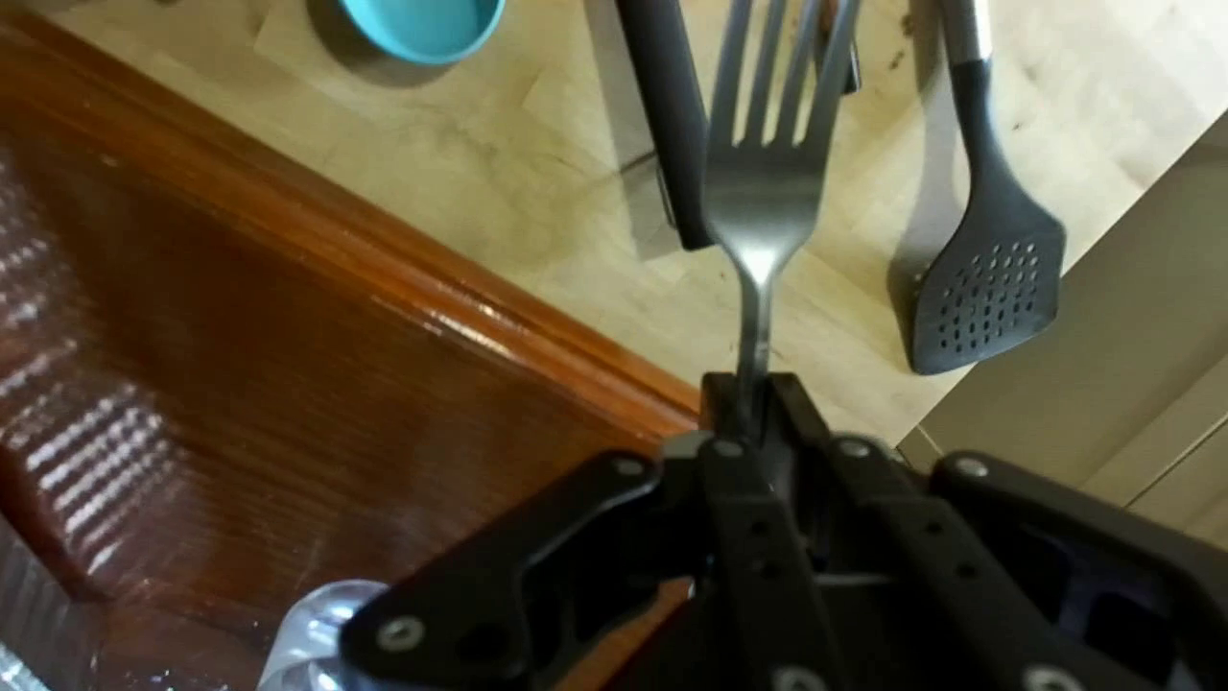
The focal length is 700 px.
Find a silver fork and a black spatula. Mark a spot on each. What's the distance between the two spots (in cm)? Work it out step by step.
Silver fork: at (761, 176), depth ≈ 15.5 cm
Black spatula: at (986, 296), depth ≈ 41.0 cm
Offset in the image plane ≈ 18.3 cm
Depth offset = 41.0 − 15.5 = 25.5 cm
Straight-line distance = √(offset in the image plane² + depth offset²) = √(18.3² + 25.5²) = 31.4 cm
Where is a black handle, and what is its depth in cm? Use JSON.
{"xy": [654, 30], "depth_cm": 32.2}
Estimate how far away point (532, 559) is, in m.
0.10
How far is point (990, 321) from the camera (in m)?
0.42
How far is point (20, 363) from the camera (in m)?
0.23
